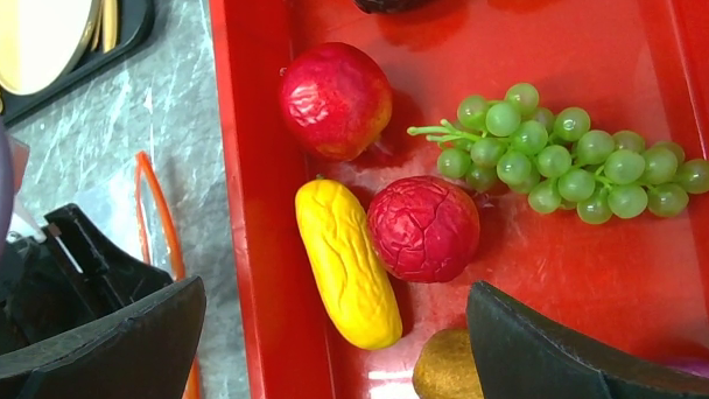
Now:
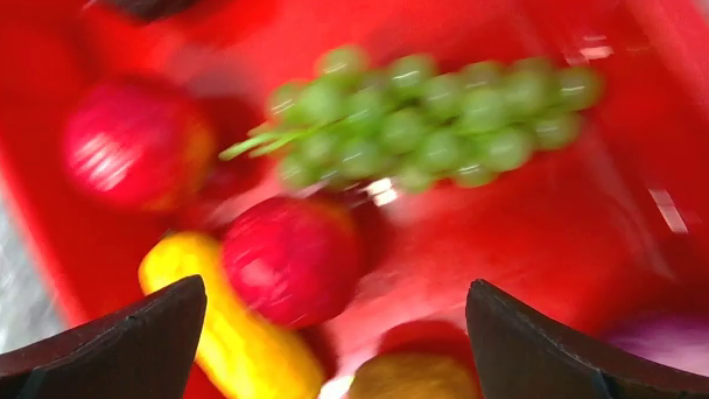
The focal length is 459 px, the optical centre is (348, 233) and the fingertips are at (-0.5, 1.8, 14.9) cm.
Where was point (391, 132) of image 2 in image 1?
[545, 158]
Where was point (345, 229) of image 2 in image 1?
[474, 219]
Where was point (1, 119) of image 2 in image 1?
[233, 44]
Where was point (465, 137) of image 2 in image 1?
[600, 182]
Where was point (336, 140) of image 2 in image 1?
[498, 150]
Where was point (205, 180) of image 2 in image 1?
[371, 146]
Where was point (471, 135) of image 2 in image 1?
[605, 183]
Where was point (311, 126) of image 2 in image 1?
[482, 133]
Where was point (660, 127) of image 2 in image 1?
out of view
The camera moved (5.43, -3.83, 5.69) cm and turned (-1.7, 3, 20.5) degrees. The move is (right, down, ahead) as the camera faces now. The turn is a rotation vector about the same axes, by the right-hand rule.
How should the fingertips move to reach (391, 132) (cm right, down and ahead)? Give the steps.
In image 1: (545, 158)
Lens distortion: small
Without the rotation = (545, 158) rotated by (1.7, -3, -20.5) degrees = (479, 86)
Disparity in x = 479 − 391 = 88 px
Pixels from centre = 479 − 348 = 131 px
Depth = (focal length × move right − pixels from centre × move ahead) ÷ disparity = (459 × 5.43 − 131 × 5.69) ÷ 88 = (2492.37 − 745.39) ÷ 88 = 1746.98 ÷ 88 = 19.9 cm
Right of the camera = (x − centre x) × depth ÷ focal length = (391 − 348) × 19.9 ÷ 459 = 1.9 cm
Down from the camera = (y − centre y) × depth ÷ focal length = (132 − 233) × 19.9 ÷ 459 = -4.4 cm
From the fingertips = (right, down, depth) − fingertips = (1.9, -4.4, 19.9) − (-0.5, 1.8, 14.9) = (2.4, -6.2, 5.0) cm
Between the fingers? no
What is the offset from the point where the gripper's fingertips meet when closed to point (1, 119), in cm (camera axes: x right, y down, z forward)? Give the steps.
In image 1: (233, 44)
Lens distortion: small
Without the rotation = (233, 44) rotated by (1.7, -3, -20.5) degrees = (143, 83)
Disparity in x = 143 − 1 = 142 px
Pixels from centre = 143 − 348 = -205 px
Depth = (focal length × move right − pixels from centre × move ahead) ÷ disparity = (459 × 5.43 − (-205) × 5.69) ÷ 142 = (2492.37 − (-1166.45)) ÷ 142 = 3658.82 ÷ 142 = 25.8 cm
Right of the camera ≈ -19.8 cm
Down from the camera ≈ -6.5 cm
From the fingertips = (right, down, depth) − fingertips = (-19.8, -6.5, 25.8) − (-0.5, 1.8, 14.9) = (-19.3, -8.3, 10.9) cm
Between the fingers? no
